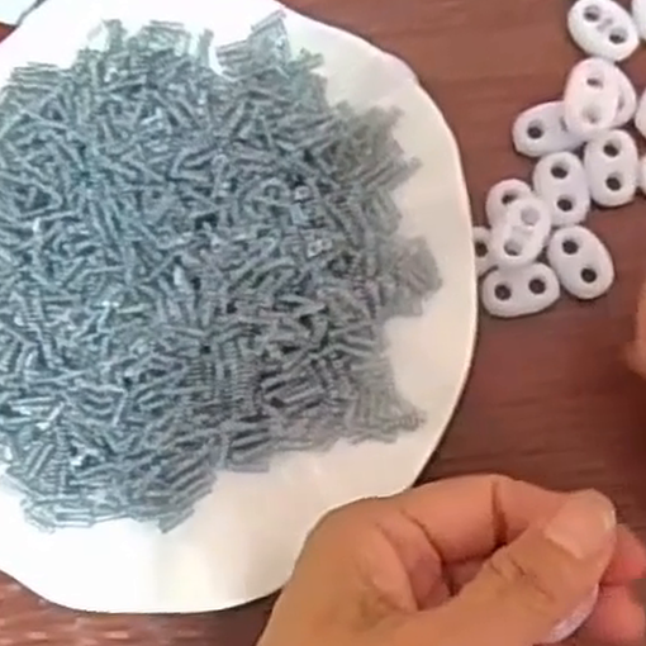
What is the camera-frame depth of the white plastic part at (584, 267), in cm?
29.4
